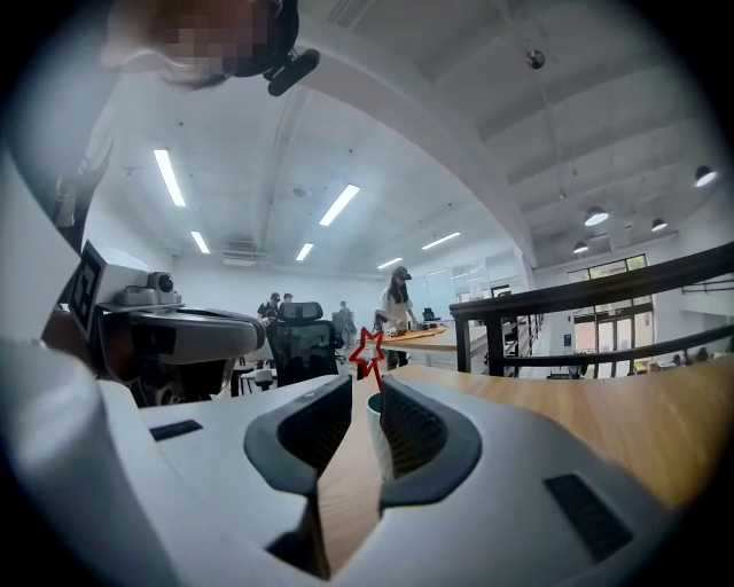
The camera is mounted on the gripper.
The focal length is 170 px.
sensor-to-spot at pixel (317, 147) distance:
2.31m
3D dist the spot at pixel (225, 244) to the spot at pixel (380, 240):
5.10m
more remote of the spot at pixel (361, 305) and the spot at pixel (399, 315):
the spot at pixel (361, 305)
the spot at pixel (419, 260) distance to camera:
6.09m
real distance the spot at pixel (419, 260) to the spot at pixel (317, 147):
4.81m
